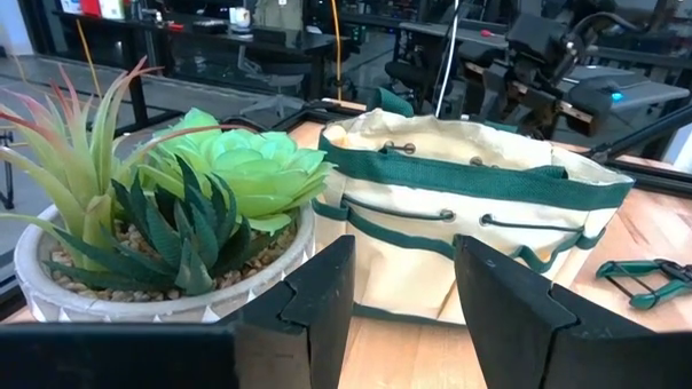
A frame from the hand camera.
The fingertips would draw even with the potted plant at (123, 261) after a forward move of 2.8 cm.
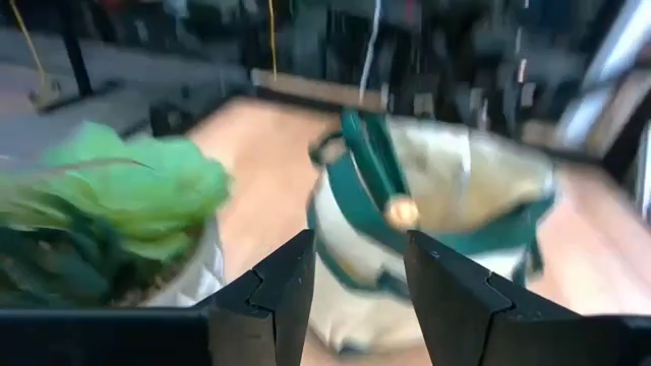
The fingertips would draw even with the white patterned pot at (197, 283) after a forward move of 3.9 cm.
